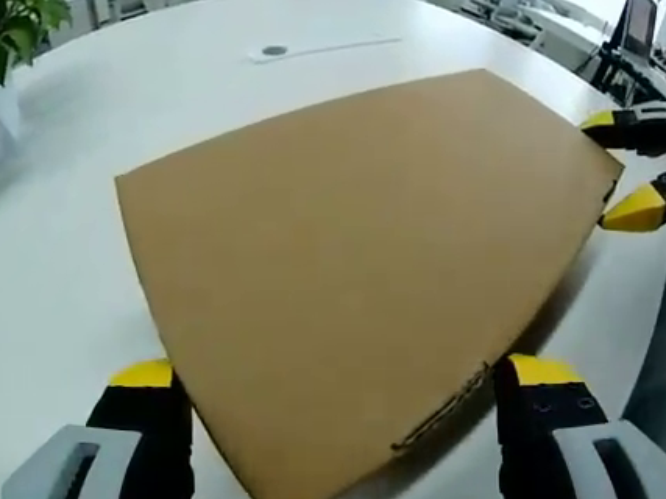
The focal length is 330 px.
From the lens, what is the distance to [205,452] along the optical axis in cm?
14.5

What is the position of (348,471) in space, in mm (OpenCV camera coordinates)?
(3, 58, 72)

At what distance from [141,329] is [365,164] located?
6.66 inches

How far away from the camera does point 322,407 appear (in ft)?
0.269

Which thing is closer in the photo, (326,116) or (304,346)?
(304,346)

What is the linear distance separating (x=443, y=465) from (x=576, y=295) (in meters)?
0.172

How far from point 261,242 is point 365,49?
0.481m

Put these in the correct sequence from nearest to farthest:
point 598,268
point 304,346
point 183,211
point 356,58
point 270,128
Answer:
1. point 304,346
2. point 183,211
3. point 270,128
4. point 598,268
5. point 356,58

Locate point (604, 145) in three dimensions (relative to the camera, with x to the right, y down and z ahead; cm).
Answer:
(21.7, -7.6, 18.7)

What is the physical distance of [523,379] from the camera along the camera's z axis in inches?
3.42

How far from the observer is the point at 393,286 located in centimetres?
10.5

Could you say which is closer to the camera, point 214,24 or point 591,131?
point 591,131

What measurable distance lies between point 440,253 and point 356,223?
0.106ft

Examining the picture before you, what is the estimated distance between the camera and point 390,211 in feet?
0.406

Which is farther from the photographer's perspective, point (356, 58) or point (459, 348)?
point (356, 58)

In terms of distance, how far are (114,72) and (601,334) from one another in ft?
2.325

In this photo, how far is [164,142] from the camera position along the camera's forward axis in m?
0.289

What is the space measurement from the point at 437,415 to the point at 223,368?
61 millimetres

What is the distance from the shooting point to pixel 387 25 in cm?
56.7

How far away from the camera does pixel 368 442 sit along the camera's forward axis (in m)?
0.077

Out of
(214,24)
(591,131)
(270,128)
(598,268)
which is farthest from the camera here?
(214,24)

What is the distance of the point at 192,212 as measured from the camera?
0.378 feet

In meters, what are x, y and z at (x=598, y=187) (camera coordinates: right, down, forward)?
(0.161, -0.033, 0.151)
